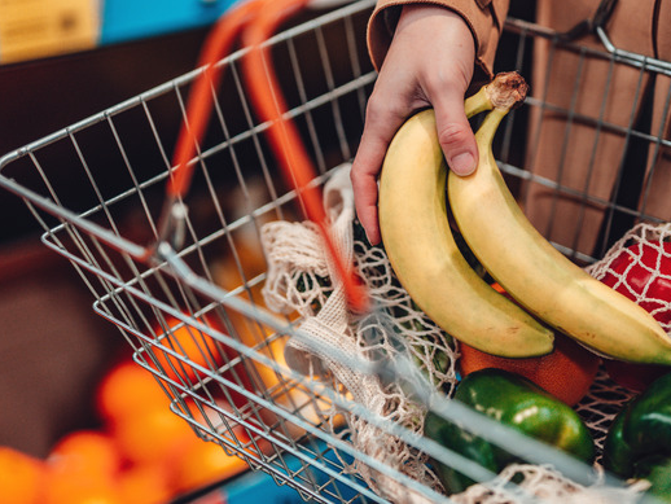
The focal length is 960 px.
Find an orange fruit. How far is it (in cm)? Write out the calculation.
Pixel: (543, 369)
Edges: (460, 358), (596, 373)
Apparent size = √((596 - 460)² + (373 - 358)²) = 137 px
Real size ≈ 8.4 cm
Distance = focal length × real size / apparent size = 960 × 8.4 / 137 = 58.9 cm
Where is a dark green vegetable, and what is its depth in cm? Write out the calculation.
Pixel: (512, 413)
Edges: (425, 433), (578, 415)
Apparent size = √((578 - 425)² + (433 - 415)²) = 154 px
Real size ≈ 8.3 cm
Distance = focal length × real size / apparent size = 960 × 8.3 / 154 = 51.7 cm
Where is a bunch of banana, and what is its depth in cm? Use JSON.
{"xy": [496, 249], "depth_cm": 57.7}
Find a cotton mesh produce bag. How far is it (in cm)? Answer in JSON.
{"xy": [435, 349], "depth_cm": 60.3}
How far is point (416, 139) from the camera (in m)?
0.594
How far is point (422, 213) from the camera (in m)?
0.579
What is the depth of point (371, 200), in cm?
59.7
